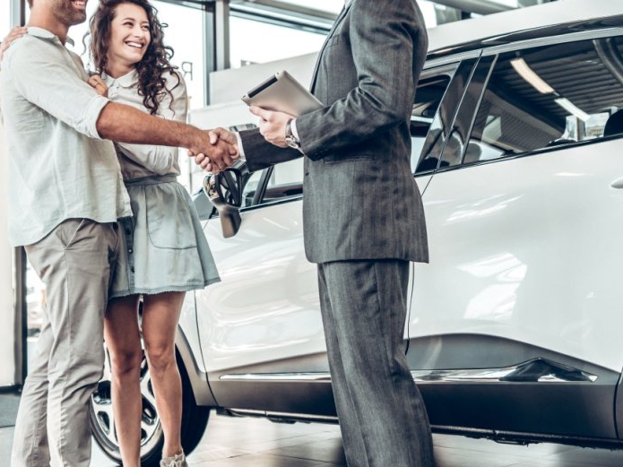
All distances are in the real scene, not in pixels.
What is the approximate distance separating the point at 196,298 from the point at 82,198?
2.86 ft

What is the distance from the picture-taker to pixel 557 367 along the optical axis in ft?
8.30

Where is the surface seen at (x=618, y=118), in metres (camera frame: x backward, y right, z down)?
(-2.54, 0.75, -0.28)

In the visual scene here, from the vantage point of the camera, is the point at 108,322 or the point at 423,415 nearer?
the point at 423,415

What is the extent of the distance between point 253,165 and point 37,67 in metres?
0.62

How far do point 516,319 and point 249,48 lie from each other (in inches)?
254

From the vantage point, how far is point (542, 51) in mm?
2785

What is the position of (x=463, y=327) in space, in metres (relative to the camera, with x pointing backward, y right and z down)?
(-2.69, 0.39, 0.24)

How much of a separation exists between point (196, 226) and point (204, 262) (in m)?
0.11

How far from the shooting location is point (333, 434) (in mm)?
4826

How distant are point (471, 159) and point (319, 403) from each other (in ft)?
2.83

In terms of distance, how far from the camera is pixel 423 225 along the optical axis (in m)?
2.39

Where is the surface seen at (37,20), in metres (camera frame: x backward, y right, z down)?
(-2.78, -0.75, -0.59)

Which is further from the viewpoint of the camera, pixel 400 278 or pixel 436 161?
pixel 436 161

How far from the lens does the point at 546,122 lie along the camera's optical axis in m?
2.66

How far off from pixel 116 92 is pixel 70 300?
0.68 m

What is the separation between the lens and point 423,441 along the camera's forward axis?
7.68 feet

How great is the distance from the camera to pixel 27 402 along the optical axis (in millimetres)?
2934

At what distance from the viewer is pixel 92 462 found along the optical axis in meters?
4.19

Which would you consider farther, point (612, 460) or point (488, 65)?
point (612, 460)

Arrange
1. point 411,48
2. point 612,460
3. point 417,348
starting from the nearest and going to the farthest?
point 411,48, point 417,348, point 612,460

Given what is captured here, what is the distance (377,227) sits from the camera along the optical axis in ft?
7.62

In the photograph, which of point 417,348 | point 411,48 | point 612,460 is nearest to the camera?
point 411,48
